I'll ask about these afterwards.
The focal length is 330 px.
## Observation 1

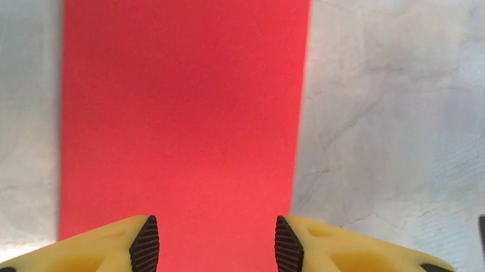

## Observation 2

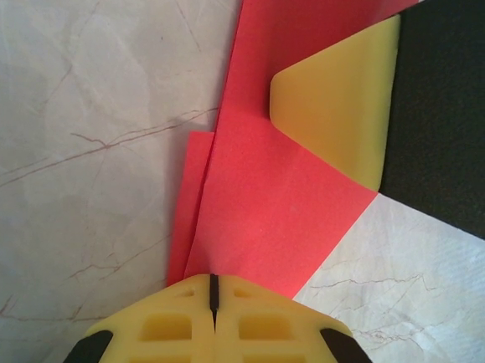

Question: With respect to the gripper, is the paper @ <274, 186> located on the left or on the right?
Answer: right

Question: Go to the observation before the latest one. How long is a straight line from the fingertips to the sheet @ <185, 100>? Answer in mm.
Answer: about 80 millimeters

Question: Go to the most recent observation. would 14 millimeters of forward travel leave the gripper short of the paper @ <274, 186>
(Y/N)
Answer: Y

